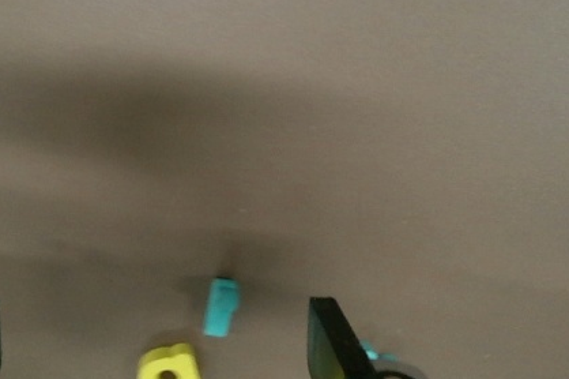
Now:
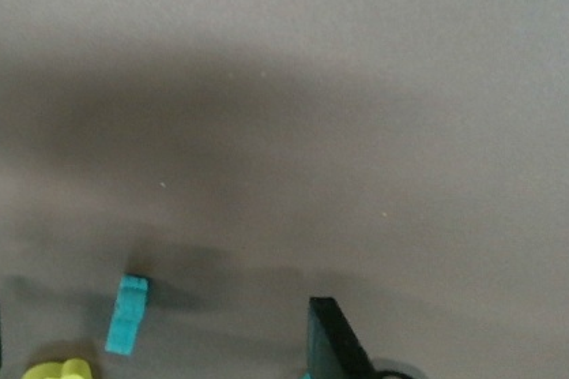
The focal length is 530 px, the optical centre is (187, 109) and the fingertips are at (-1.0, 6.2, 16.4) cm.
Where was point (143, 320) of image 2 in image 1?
[235, 309]
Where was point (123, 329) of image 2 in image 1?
[218, 317]
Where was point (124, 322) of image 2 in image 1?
[219, 312]
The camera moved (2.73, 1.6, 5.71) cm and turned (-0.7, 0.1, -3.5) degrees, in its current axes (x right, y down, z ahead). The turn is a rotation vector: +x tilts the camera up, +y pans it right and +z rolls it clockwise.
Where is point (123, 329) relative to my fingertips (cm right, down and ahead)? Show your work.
In image 1: (218, 317)
Lens distortion: small
Corrected for the turn = (218, 317) rotated by (0.7, -0.1, 3.5) degrees = (204, 311)
Shift in x = 204 − 123 = 81 px
Pixels from centre = 204 − 187 = 17 px
Depth = (focal length × move right − pixels from centre × move ahead) ÷ shift = (530 × 2.73 − 17 × 5.71) ÷ 81 = (1446.9 − 97.07) ÷ 81 = 1349.83 ÷ 81 = 16.7 cm
Right of the camera = (x − centre x) × depth ÷ focal length = (123 − 187) × 16.7 ÷ 530 = -2.0 cm
Down from the camera = (y − centre y) × depth ÷ focal length = (329 − 109) × 16.7 ÷ 530 = 6.9 cm
Offset = (right, down, depth) − fingertips = (-2.0, 6.9, 16.7) − (-1.0, 6.2, 16.4) = (-1.0, 0.7, 0.3) cm
Is that point where the fingertips would close? yes
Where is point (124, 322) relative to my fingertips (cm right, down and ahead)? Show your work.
In image 1: (219, 312)
Lens distortion: small
Corrected for the turn = (219, 312) rotated by (0.7, -0.1, 3.5) degrees = (206, 306)
Shift in x = 206 − 124 = 82 px
Pixels from centre = 206 − 187 = 19 px
Depth = (focal length × move right − pixels from centre × move ahead) ÷ shift = (530 × 2.73 − 19 × 5.71) ÷ 82 = (1446.9 − 108.49) ÷ 82 = 1338.41 ÷ 82 = 16.3 cm
Right of the camera = (x − centre x) × depth ÷ focal length = (124 − 187) × 16.3 ÷ 530 = -1.9 cm
Down from the camera = (y − centre y) × depth ÷ focal length = (322 − 109) × 16.3 ÷ 530 = 6.6 cm
Offset = (right, down, depth) − fingertips = (-1.9, 6.6, 16.3) − (-1.0, 6.2, 16.4) = (-0.9, 0.4, -0.1) cm
Is that point where the fingertips would close? yes
